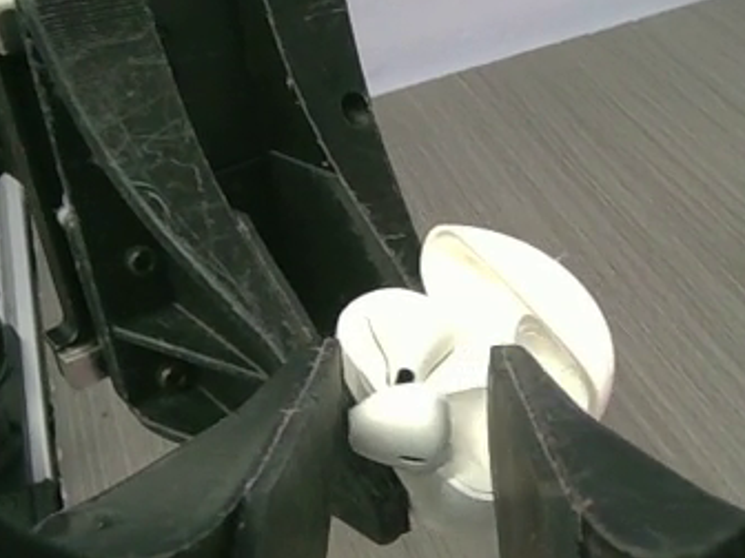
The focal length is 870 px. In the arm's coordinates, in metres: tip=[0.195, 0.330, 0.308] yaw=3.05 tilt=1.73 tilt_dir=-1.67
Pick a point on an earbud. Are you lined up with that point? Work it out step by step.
Earbud: at (400, 426)
Spot straight below the gripper: (412, 362)
Error right in the picture ≈ -0.002 m
Error up in the picture ≈ -0.011 m
Picture right, in the arm's axes = (cos(yaw), sin(yaw)) = (cos(3.05), sin(3.05)) = (-0.996, 0.091)
Picture up, in the arm's axes = (-sin(yaw), cos(yaw)) = (-0.091, -0.996)
Move = error right · picture right + error up · picture up = -0.002 · (-0.996, 0.091) + (-0.011) · (-0.091, -0.996) = (0.003, 0.011) m
New position = tip + move = (0.195, 0.330) + (0.003, 0.011) = (0.198, 0.341) m
Length of the move = √(0.003² + 0.011²) = 0.011 m
Lined up (within 0.02 m)? 0.011 < 0.02, so yes
